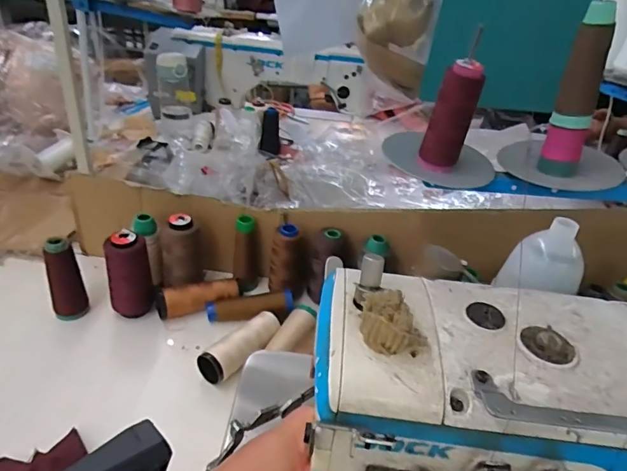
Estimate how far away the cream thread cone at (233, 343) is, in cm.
52.2
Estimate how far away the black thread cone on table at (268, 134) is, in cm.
101.5
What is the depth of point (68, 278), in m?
0.53
